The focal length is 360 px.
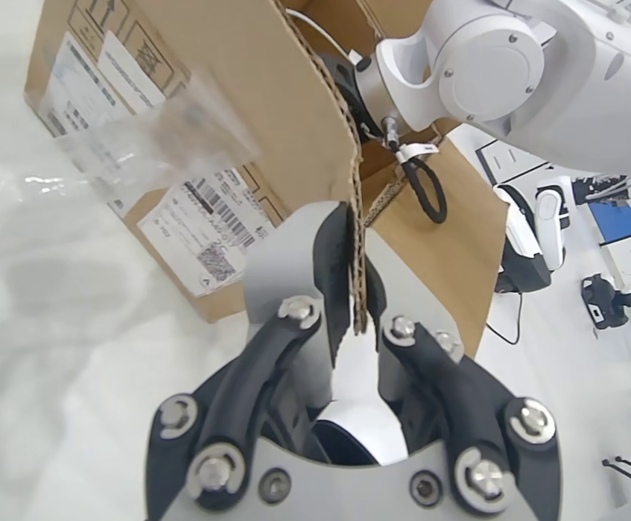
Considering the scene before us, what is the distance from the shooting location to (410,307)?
0.309 feet

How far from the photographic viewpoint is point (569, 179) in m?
1.93

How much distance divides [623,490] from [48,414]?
4.11 meters

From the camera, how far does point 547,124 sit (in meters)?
0.25

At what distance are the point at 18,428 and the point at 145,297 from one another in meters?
0.11

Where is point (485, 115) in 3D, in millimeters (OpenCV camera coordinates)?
(130, -111, 255)

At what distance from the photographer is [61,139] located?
279 mm

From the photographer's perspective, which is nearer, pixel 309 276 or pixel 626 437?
pixel 309 276

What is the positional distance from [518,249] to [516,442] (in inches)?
85.92

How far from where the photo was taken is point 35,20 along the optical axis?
11.74 inches

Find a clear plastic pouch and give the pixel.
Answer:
(159, 133)

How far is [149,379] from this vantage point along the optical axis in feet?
0.93

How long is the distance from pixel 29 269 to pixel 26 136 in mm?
106

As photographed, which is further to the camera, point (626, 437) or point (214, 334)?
point (626, 437)

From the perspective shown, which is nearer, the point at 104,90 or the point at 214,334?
the point at 104,90

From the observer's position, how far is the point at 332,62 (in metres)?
0.27

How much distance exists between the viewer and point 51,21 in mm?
212

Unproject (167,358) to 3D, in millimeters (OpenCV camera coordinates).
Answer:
(-118, 78, 296)
